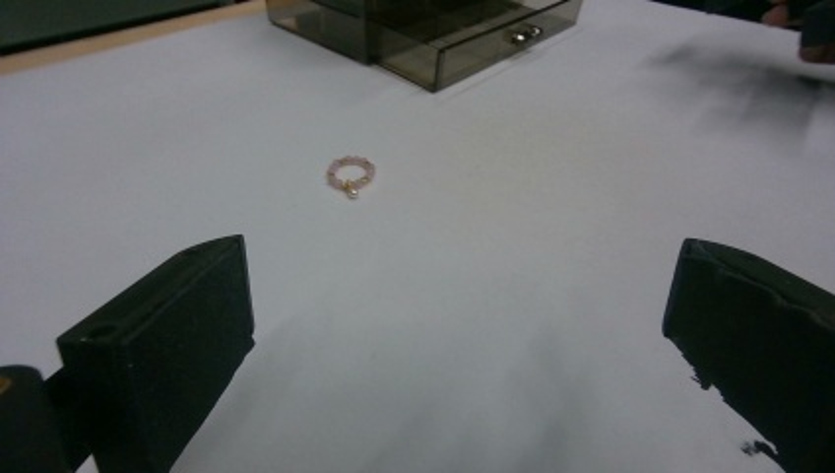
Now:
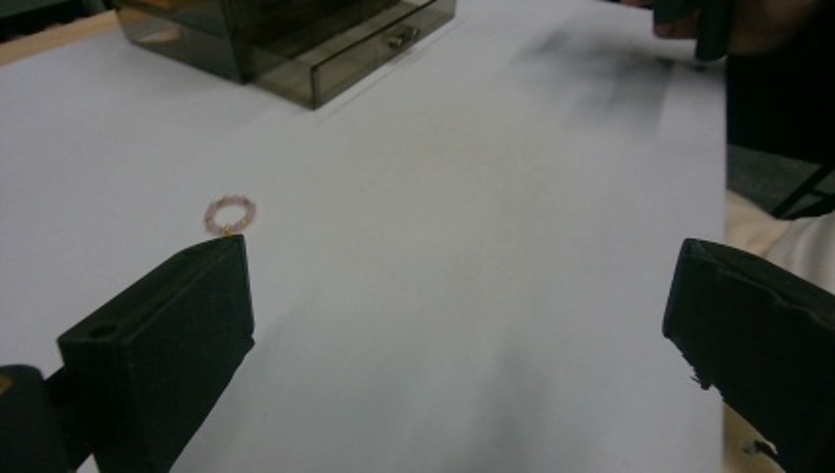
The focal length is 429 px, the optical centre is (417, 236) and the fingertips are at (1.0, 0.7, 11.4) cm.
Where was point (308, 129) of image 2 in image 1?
[424, 110]
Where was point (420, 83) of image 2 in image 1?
[538, 80]
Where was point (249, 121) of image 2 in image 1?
[371, 97]
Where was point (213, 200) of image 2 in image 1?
[336, 158]
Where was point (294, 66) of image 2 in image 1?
[418, 52]
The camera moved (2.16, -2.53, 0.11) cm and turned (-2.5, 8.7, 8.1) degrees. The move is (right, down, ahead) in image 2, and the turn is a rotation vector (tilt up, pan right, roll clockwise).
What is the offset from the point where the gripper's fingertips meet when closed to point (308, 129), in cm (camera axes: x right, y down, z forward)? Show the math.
In image 1: (424, 110)
Lens distortion: small
With the camera's turn undone = (424, 110) rotated by (2.5, -8.7, -8.1) degrees = (339, 93)
Parallax in y = 93 − 129 = -36 px
Pixels from centre = 93 − 236 = -143 px
Depth = (focal length × move down − pixels from centre × move ahead) / parallax = (429 × (-2.53) − (-143) × 0.11) / (-36) = (-1085.37 − (-15.73)) / (-36) = -1069.64 / (-36) = 29.7 cm
Right of the camera = (x − centre x) × depth / focal length = (308 − 417) × 29.7 / 429 = -7.5 cm
Down from the camera = (y − centre y) × depth / focal length = (129 − 236) × 29.7 / 429 = -7.4 cm
Offset = (right, down, depth) − fingertips = (-7.5, -7.4, 29.7) − (1.0, 0.7, 11.4) = (-8.5, -8.1, 18.3) cm
Is that point where the fingertips would close? no
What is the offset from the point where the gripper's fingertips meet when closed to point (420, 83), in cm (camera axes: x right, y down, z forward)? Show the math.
In image 1: (538, 80)
Lens distortion: small
With the camera's turn undone = (538, 80) rotated by (2.5, -8.7, -8.1) degrees = (448, 52)
Parallax in y = 52 − 83 = -31 px
Pixels from centre = 52 − 236 = -184 px
Depth = (focal length × move down − pixels from centre × move ahead) / parallax = (429 × (-2.53) − (-184) × 0.11) / (-31) = (-1085.37 − (-20.24)) / (-31) = -1065.13 / (-31) = 34.4 cm
Right of the camera = (x − centre x) × depth / focal length = (420 − 417) × 34.4 / 429 = 0.2 cm
Down from the camera = (y − centre y) × depth / focal length = (83 − 236) × 34.4 / 429 = -12.3 cm
Offset = (right, down, depth) − fingertips = (0.2, -12.3, 34.4) − (1.0, 0.7, 11.4) = (-0.8, -13.0, 23.0) cm
Is that point where the fingertips would close? no
